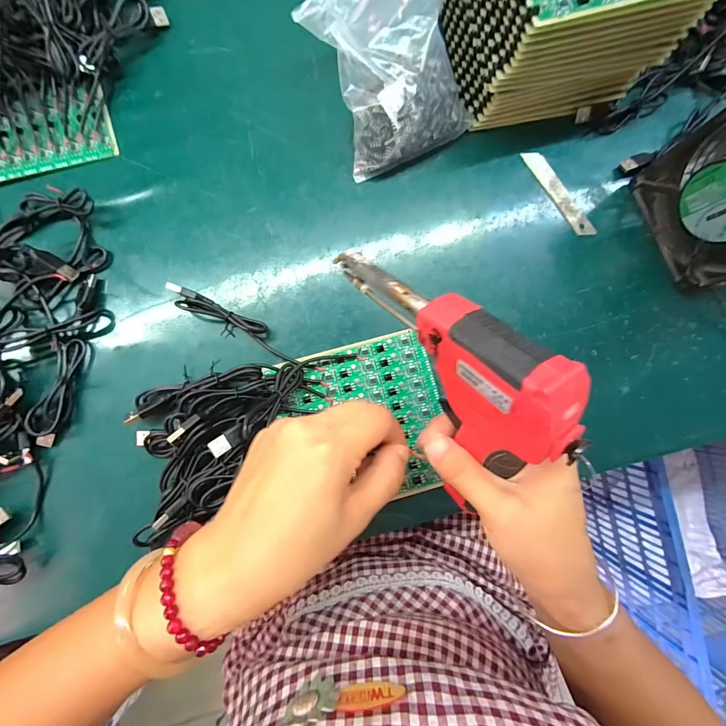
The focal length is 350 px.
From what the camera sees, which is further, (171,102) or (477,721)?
(171,102)

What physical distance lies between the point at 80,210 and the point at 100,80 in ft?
0.426

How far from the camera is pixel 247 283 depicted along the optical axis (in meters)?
0.321

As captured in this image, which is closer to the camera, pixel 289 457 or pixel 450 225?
pixel 289 457

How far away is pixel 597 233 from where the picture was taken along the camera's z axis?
0.335 metres

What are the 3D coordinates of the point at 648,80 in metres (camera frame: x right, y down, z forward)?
(0.275, -0.272, 0.336)

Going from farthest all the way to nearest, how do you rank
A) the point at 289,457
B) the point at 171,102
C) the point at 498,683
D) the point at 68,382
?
the point at 171,102 → the point at 68,382 → the point at 498,683 → the point at 289,457

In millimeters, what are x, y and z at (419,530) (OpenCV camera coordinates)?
(61, 182, 378)

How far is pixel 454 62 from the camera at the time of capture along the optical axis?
13.25 inches

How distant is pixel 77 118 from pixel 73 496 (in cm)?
34.4

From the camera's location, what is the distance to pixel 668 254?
12.99 inches

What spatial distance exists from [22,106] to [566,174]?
1.669ft

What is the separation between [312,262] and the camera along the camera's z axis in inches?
12.79

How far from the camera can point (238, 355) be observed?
1.025ft

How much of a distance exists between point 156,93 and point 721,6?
536mm

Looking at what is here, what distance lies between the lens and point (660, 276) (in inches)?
13.06

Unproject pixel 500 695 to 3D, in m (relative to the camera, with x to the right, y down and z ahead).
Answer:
(0.082, 0.197, 0.207)

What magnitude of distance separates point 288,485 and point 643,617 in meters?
0.968

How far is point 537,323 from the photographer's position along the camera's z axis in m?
0.326

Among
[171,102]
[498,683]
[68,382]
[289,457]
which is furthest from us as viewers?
[171,102]

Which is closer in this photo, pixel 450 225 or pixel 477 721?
pixel 477 721

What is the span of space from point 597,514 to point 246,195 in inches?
37.87

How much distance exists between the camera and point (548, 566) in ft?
0.595
